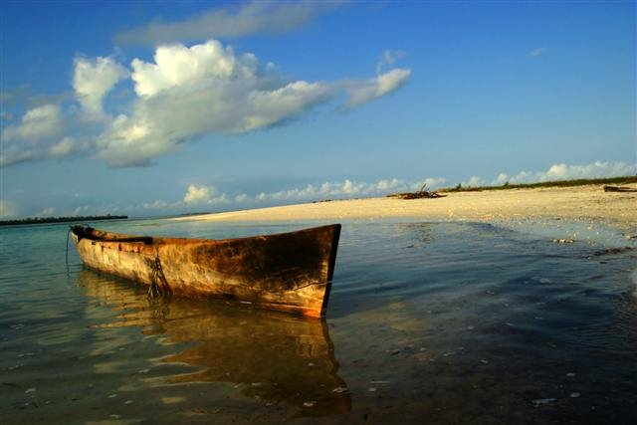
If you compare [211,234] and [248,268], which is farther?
[211,234]

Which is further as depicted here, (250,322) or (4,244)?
(4,244)

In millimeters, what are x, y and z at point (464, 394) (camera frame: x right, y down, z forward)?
(1113, 1390, 3324)

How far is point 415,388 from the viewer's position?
349 centimetres

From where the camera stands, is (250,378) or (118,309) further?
(118,309)

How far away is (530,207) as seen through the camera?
2120 centimetres

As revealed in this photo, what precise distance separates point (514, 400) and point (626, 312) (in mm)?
2774

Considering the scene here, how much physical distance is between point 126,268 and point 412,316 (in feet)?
23.2

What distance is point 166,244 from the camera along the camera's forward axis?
8.12 meters

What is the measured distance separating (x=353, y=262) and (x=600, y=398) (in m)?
7.31

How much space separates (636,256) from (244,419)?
8.13 meters

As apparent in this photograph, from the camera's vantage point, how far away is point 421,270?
28.3 feet

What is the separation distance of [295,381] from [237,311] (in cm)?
301

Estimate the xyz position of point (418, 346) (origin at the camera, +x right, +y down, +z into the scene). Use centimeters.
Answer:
(102, 138, 446)

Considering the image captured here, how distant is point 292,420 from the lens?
10.3 feet

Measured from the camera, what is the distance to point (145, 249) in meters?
8.88

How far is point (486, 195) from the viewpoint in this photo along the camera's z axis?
117ft

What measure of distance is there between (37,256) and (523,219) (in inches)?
763

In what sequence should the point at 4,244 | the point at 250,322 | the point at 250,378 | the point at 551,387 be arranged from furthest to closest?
the point at 4,244 → the point at 250,322 → the point at 250,378 → the point at 551,387

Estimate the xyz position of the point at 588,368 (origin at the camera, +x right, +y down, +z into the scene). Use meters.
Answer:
(2.24, 1.29, 3.60)

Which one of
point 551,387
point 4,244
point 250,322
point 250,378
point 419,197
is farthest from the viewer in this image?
point 419,197

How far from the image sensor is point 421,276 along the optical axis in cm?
808

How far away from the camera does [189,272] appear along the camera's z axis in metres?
7.57
